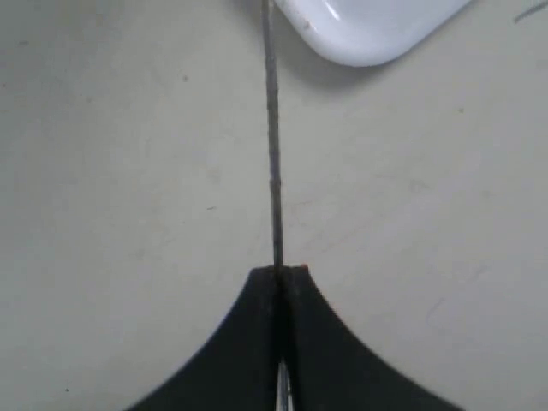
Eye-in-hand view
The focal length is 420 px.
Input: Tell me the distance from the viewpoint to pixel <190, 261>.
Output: about 0.224 meters
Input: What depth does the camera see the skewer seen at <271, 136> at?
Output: about 0.201 meters
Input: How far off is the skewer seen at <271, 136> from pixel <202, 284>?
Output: about 0.088 meters
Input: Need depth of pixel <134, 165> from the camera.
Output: about 0.221 meters
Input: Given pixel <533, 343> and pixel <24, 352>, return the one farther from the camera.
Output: pixel <24, 352>
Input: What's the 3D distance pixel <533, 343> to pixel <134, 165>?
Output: about 0.210 meters
